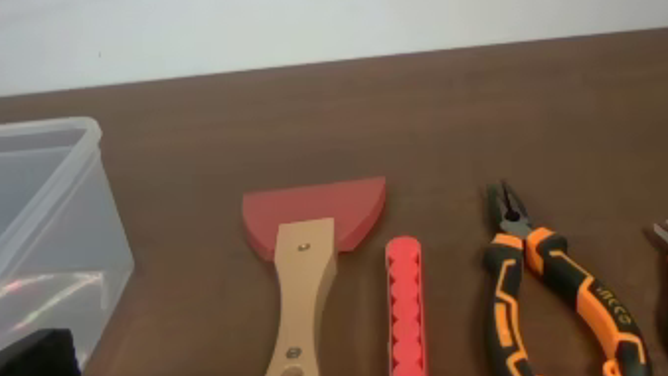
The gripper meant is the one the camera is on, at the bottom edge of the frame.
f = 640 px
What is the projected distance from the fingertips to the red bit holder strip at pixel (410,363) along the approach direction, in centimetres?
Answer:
~14.1 cm
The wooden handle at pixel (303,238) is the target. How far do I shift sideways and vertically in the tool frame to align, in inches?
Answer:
1.8 in to the left, then 5.6 in down
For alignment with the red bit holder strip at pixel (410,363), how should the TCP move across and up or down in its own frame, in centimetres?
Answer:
1.2 cm to the right, then 14.0 cm down
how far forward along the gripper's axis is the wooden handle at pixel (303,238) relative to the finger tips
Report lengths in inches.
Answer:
~9.5 in
